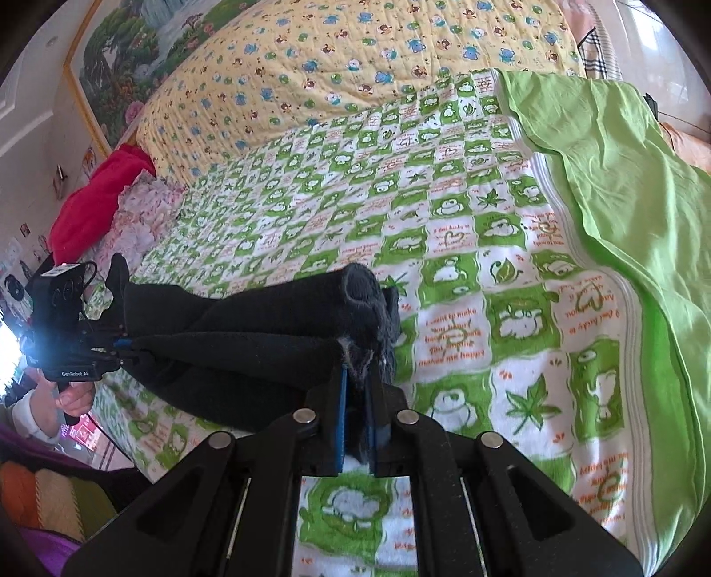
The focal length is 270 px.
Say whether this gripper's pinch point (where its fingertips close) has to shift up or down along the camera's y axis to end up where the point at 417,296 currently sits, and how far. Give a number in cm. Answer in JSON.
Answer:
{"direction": "up", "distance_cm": 3.4}

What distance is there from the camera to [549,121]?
28.2 centimetres

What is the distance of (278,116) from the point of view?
0.55 metres

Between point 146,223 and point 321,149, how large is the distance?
59.9 centimetres

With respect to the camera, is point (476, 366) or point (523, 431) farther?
point (476, 366)

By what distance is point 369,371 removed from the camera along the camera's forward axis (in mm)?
107

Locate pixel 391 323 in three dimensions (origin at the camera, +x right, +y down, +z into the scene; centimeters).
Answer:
(2.2, 1.7, 15.2)

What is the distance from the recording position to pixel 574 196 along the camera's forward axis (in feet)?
0.55

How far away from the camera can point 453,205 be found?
0.24 meters

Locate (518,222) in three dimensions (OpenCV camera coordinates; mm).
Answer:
(131, -55, 182)

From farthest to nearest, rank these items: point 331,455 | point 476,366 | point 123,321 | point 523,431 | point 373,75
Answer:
point 373,75 → point 123,321 → point 476,366 → point 523,431 → point 331,455

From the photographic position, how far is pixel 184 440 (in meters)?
0.17

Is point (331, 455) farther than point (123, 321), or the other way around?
point (123, 321)

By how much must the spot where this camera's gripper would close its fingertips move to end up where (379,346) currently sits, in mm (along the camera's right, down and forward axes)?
(12, -10, 4)

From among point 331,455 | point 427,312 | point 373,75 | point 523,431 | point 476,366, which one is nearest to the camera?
point 331,455

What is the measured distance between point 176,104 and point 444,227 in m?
0.85

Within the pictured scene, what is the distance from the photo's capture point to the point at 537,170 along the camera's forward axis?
0.20m

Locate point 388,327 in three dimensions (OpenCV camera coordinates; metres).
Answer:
(0.019, 0.019, 0.144)

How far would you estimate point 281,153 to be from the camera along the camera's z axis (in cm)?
53.6

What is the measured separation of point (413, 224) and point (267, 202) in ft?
1.11

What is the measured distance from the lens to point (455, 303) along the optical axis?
15.5cm

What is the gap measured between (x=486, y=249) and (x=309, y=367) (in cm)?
14.4

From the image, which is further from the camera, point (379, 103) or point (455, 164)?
point (379, 103)

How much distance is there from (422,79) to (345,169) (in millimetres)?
276

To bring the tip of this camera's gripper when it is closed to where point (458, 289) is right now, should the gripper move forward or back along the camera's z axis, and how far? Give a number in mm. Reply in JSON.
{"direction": "forward", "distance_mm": 32}

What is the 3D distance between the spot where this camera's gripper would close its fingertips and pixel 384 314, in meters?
0.03

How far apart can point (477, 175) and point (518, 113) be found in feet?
0.73
